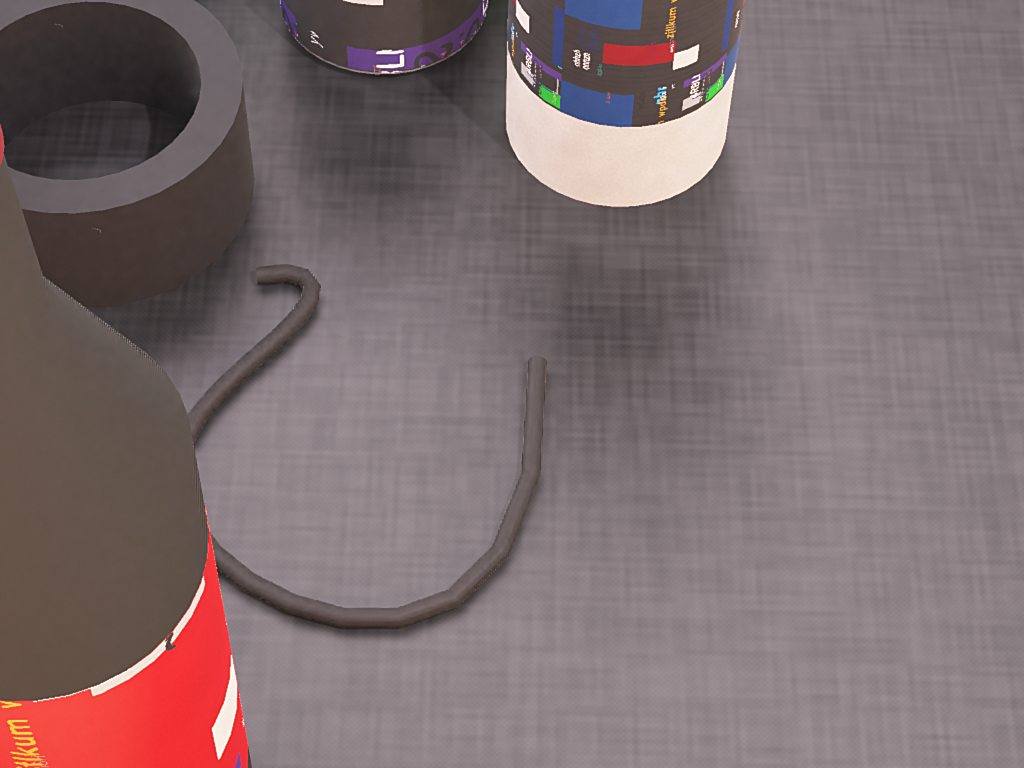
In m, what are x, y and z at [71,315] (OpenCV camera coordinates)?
(-0.086, -0.013, 0.439)

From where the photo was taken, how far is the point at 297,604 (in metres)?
0.659

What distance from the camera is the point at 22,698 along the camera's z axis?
47.9cm

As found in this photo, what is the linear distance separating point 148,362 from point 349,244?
0.272 meters

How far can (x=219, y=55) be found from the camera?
0.725m

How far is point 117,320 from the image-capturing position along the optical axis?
723 millimetres

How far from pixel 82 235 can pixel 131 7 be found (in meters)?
0.088

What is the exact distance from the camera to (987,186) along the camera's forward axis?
2.498ft

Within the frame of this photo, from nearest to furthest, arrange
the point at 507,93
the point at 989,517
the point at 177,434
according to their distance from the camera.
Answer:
the point at 177,434
the point at 989,517
the point at 507,93

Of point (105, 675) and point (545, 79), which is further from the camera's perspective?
point (545, 79)

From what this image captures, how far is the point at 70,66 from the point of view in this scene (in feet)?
2.493

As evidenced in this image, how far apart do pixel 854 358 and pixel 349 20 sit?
0.204 m

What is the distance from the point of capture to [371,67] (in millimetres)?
778

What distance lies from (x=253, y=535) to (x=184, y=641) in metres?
0.180

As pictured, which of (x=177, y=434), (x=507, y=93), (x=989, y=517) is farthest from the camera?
(x=507, y=93)

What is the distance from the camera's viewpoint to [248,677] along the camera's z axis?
0.651 metres

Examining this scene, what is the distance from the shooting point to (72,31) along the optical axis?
74.7cm

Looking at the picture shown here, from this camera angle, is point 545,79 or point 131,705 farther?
point 545,79

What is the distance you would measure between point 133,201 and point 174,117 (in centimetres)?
9.1

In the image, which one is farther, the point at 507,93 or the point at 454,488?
the point at 507,93

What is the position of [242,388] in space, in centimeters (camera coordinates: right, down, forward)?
(-8.5, 0.1, 70.9)

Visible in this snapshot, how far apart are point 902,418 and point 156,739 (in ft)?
0.945

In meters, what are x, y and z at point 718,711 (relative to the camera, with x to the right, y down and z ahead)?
(0.059, 0.094, 0.647)
